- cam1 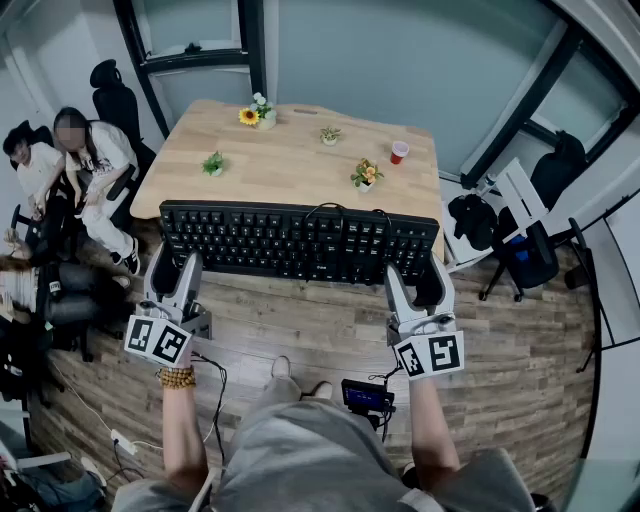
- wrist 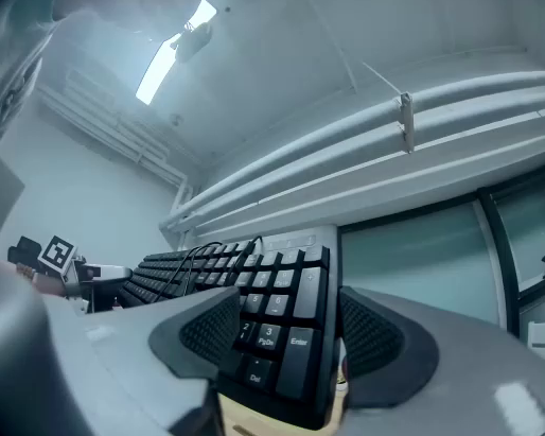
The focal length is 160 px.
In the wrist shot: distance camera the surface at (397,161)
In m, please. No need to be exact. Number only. 0.8
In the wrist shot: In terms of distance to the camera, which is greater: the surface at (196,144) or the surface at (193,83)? surface at (196,144)
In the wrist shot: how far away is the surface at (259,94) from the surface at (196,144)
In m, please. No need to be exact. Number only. 1.3
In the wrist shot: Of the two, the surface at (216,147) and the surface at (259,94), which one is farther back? surface at (216,147)
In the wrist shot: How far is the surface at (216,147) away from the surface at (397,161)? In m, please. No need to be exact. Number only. 2.4
